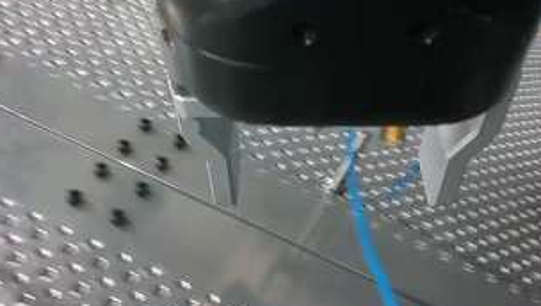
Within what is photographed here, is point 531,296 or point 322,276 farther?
point 531,296

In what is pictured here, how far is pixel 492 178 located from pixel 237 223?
10.89 inches

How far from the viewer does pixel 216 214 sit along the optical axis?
38.1 cm

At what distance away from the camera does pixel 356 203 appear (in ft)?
1.41

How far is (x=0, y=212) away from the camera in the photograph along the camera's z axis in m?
0.33

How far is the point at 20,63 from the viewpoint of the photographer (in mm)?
433

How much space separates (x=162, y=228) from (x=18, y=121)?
0.13 meters

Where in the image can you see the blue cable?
(365,241)

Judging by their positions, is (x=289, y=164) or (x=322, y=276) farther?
(x=289, y=164)

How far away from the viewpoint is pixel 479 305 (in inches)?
15.49

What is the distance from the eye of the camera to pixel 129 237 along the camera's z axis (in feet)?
1.13

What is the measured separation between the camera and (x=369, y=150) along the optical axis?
1.611 feet

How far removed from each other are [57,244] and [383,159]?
28.5 centimetres

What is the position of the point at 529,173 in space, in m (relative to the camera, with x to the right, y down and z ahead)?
(0.265, 0.021, 0.548)

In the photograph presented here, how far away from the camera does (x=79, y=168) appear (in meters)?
0.37

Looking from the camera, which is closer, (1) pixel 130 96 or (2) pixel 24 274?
(2) pixel 24 274

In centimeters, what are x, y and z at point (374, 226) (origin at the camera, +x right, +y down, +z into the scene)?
(8.2, 5.8, 42.0)

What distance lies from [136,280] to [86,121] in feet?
0.46
